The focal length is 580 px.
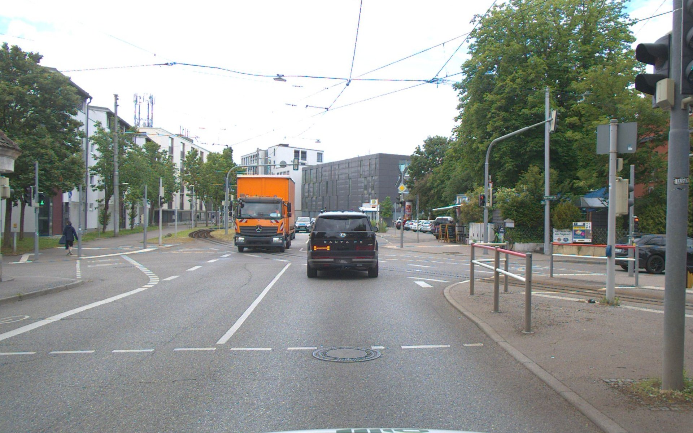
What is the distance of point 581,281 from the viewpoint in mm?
15111

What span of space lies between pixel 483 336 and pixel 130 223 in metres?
63.9

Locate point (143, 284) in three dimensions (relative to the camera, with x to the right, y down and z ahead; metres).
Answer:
(-5.28, 1.73, 14.74)

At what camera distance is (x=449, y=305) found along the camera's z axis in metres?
9.87

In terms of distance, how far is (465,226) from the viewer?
38.2m

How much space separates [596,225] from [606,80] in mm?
7493

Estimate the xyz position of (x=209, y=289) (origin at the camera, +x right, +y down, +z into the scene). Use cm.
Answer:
(-322, 166, 1316)

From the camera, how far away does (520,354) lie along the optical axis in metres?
6.30

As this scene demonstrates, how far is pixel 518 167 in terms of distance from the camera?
41697mm

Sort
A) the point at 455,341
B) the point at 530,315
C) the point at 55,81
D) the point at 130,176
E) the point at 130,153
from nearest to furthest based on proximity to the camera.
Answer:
1. the point at 455,341
2. the point at 530,315
3. the point at 55,81
4. the point at 130,176
5. the point at 130,153

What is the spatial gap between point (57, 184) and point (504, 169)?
27.5 m

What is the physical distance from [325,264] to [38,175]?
2034 centimetres

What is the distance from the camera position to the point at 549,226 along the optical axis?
3148 centimetres

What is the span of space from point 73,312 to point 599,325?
8312 mm

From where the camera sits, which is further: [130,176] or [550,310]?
[130,176]

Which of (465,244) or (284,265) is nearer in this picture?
(284,265)

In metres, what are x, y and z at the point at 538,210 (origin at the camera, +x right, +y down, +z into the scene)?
(10.54, -0.15, 32.95)

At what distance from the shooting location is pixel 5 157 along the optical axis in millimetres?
14727

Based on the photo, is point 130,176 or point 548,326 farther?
point 130,176

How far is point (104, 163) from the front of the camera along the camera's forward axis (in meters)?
45.6

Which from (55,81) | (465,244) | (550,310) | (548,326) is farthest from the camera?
(465,244)

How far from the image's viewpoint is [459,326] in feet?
26.0

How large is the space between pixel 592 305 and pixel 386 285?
493cm
